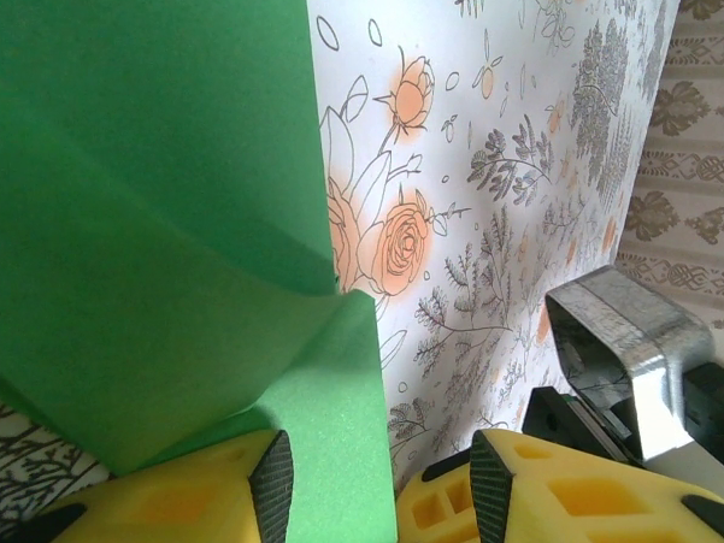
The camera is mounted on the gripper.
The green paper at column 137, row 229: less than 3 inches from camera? yep
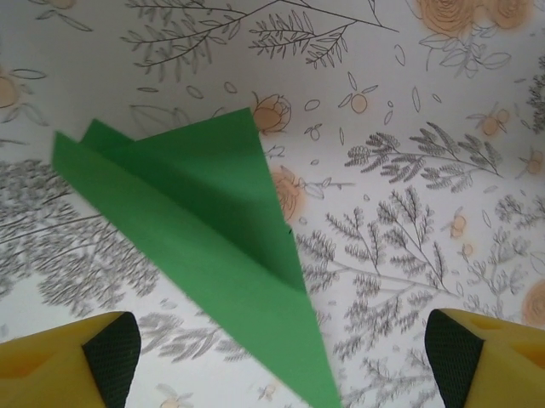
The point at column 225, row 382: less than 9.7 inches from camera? yep
